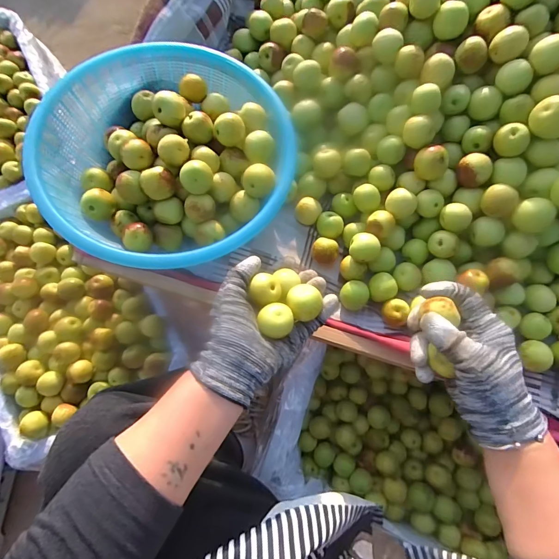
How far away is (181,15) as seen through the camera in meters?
0.44

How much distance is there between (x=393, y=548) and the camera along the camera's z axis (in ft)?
1.13

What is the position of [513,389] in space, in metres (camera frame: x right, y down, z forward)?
(0.179, 0.084, 0.266)

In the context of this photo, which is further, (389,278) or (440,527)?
(440,527)

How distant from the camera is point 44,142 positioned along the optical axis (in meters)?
0.37

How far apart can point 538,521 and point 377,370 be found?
29.5 centimetres

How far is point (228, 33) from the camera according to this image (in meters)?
0.52

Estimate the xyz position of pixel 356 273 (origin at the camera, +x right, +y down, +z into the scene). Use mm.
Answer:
(91, -7, 410)

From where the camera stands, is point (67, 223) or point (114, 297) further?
point (114, 297)

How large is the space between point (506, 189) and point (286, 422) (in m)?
0.39

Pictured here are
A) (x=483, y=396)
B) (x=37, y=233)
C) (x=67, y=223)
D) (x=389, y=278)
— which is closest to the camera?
(x=483, y=396)

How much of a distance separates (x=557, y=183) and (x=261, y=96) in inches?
12.89

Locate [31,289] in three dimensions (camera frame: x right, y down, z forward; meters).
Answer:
(-0.391, 0.016, 0.550)

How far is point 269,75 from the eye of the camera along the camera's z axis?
0.48m

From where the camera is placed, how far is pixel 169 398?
0.28 meters

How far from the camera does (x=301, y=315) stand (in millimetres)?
329

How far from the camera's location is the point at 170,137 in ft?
1.24

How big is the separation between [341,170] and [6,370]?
546mm

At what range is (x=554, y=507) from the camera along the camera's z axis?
24.4 cm

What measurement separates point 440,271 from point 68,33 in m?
1.22

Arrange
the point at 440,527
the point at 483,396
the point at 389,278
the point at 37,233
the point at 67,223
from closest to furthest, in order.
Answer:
the point at 483,396 < the point at 67,223 < the point at 389,278 < the point at 440,527 < the point at 37,233

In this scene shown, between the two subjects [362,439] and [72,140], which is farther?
[362,439]

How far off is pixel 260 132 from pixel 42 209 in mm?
240
